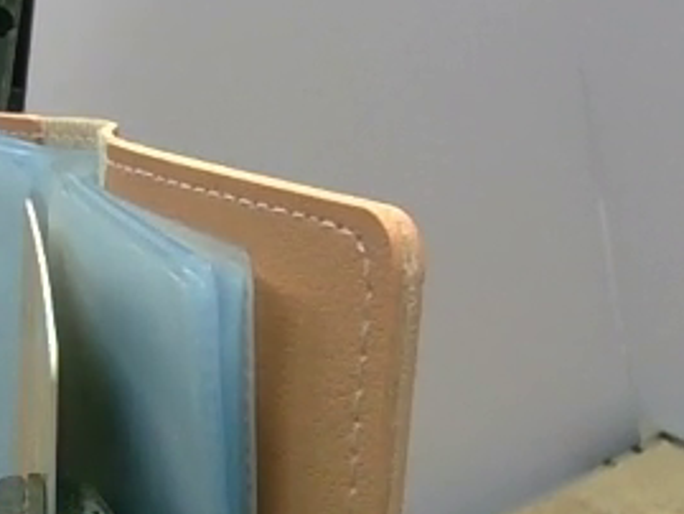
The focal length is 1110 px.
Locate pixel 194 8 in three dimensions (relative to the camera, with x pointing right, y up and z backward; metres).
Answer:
(-0.107, 0.178, -0.800)

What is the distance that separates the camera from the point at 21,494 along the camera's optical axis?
124 millimetres

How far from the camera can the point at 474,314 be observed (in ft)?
3.171

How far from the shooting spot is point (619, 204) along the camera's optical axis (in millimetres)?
993

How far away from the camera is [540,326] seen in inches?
39.52

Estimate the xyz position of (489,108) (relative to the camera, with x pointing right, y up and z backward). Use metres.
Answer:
(0.110, 0.117, -0.939)

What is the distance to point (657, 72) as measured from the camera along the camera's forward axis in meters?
0.904

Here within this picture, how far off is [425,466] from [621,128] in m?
0.314

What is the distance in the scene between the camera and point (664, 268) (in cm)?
97.2

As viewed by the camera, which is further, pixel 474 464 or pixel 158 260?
pixel 474 464

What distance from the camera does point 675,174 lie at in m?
0.928

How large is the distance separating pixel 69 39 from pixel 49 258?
2.135 ft

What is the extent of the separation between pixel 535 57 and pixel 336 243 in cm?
88.1

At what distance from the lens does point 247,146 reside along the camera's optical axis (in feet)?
2.751

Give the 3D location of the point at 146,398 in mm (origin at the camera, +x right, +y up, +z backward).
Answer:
(-21, -15, -116)

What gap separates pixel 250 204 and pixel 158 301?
15 millimetres

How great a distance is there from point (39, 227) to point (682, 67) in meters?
0.800

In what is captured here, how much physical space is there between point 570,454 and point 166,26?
1.746 ft

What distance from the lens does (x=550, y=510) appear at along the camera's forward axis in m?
0.949
